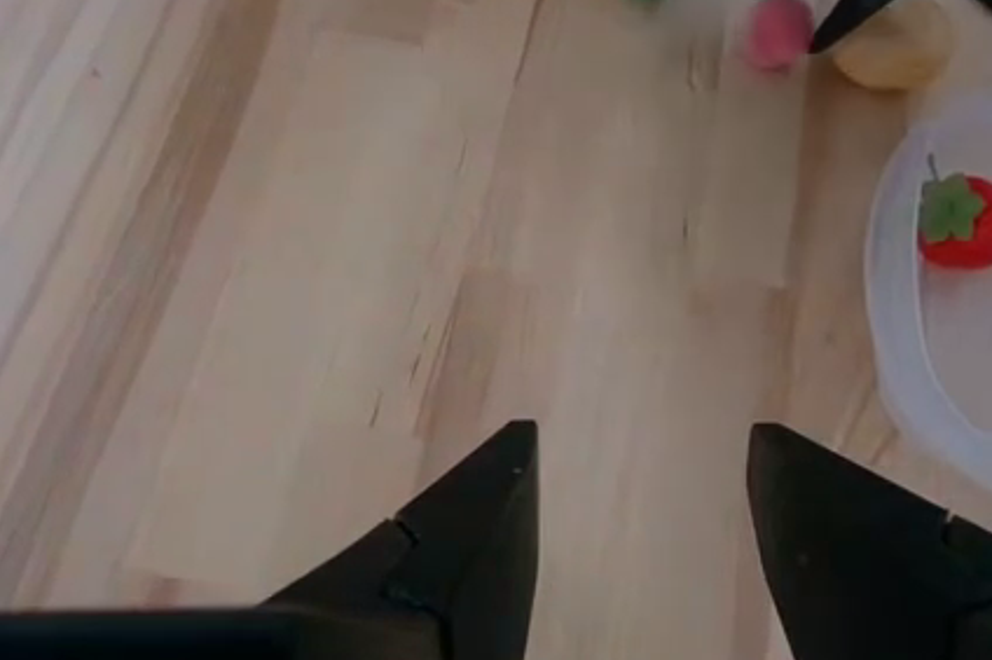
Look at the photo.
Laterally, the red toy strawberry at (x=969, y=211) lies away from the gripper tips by 15cm to the right.
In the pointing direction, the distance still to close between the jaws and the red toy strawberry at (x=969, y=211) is 21cm.
